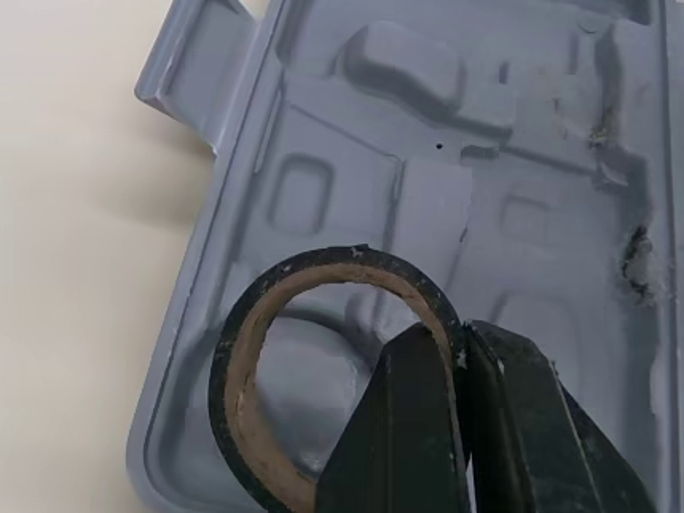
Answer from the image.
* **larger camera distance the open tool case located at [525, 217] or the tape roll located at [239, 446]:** The open tool case
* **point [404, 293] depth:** 0.090 m
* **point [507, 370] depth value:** 0.074 m
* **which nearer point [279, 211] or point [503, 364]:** Point [503, 364]
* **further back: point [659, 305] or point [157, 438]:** Point [659, 305]
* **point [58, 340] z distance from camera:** 0.145 m
